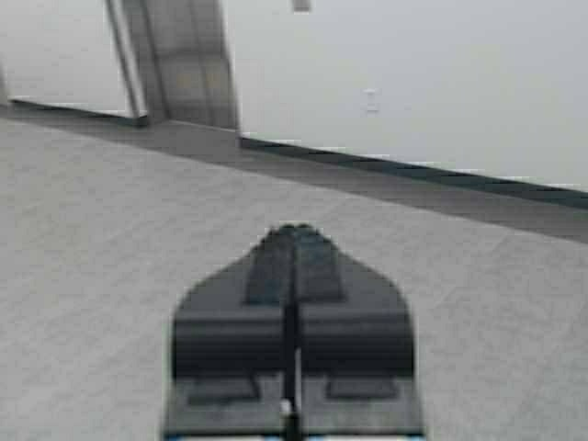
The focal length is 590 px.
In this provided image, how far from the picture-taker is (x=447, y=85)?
256.5cm

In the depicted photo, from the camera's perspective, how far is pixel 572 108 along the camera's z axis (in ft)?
7.498

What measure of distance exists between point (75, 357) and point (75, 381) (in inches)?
4.79

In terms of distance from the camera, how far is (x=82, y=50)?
165.54 inches

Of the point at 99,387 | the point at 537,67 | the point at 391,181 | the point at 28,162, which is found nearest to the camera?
the point at 99,387

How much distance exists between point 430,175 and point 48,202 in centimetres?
194.6

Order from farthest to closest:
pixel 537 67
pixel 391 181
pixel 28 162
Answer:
1. pixel 28 162
2. pixel 391 181
3. pixel 537 67

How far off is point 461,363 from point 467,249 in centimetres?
64.5

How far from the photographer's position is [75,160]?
3647 mm

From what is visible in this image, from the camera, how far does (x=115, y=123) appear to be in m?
4.311

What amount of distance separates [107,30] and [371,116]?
2.088 meters

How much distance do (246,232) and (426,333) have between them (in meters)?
0.998

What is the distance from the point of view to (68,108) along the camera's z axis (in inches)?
183.13

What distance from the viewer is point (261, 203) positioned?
109.59 inches

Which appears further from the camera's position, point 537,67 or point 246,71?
point 246,71

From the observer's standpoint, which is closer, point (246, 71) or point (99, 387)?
point (99, 387)

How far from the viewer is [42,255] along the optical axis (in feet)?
8.285

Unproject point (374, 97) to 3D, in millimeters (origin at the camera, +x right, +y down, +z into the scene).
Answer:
(258, -508, 2825)

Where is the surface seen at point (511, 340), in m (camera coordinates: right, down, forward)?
(0.555, 0.393, 1.726)

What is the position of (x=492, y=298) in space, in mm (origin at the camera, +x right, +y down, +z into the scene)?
(559, 301, 1926)

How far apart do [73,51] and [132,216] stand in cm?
208.0

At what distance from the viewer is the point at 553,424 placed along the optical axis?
1.429m

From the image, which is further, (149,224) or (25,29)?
(25,29)
